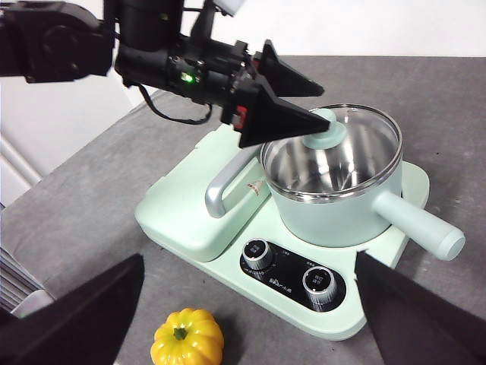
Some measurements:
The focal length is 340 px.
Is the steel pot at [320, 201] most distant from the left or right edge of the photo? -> Left.
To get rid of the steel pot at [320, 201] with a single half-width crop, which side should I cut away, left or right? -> Right.
